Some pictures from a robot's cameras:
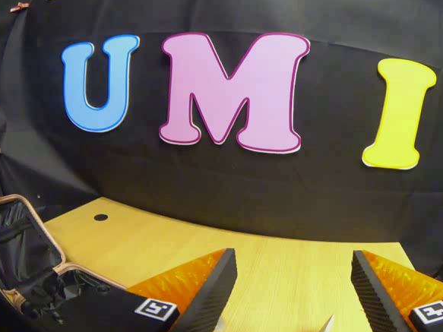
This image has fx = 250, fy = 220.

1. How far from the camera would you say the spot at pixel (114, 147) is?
690 millimeters
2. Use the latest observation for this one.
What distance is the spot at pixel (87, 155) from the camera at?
744 millimeters
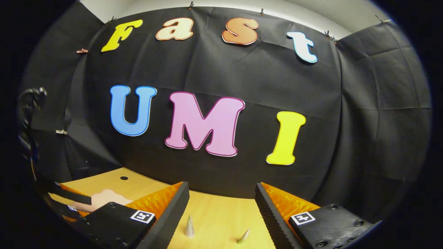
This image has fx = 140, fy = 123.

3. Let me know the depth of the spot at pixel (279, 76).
643 millimeters
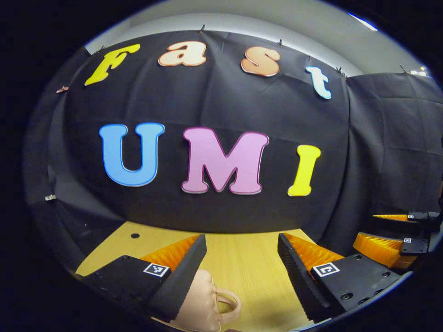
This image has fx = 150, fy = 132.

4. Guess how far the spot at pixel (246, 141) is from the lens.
578 millimeters
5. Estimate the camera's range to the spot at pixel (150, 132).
525 millimeters
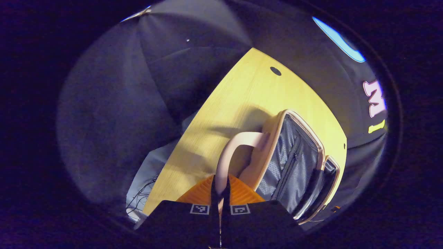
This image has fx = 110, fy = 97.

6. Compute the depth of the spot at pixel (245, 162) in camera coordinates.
209 millimeters
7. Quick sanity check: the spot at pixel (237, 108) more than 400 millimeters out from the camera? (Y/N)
N
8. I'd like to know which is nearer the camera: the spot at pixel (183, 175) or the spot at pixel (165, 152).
The spot at pixel (183, 175)
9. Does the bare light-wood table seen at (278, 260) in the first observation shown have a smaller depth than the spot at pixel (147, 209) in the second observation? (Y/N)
N
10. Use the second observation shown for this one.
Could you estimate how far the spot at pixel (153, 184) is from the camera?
702 millimeters
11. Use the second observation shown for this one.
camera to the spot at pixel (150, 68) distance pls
637 millimeters
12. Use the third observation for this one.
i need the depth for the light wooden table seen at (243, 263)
555 millimeters
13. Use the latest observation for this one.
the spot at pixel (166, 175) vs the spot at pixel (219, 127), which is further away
The spot at pixel (219, 127)
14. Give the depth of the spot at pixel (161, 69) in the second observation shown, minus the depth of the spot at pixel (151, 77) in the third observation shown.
179 millimeters
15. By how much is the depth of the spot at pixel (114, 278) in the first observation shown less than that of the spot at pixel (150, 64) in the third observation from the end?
132 millimeters
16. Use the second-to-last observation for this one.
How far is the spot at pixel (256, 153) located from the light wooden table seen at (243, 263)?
589 millimeters
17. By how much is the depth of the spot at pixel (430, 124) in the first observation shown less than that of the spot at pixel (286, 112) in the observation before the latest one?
137 millimeters
